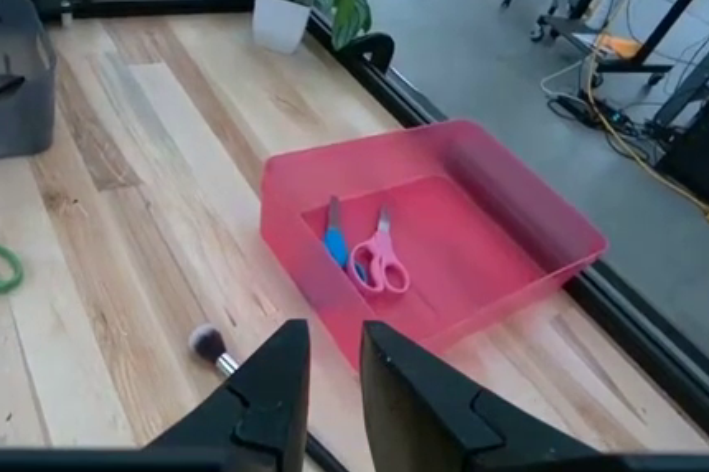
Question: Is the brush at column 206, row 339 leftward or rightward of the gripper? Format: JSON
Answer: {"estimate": "left"}

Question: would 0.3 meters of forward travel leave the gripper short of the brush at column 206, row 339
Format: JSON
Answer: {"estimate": false}

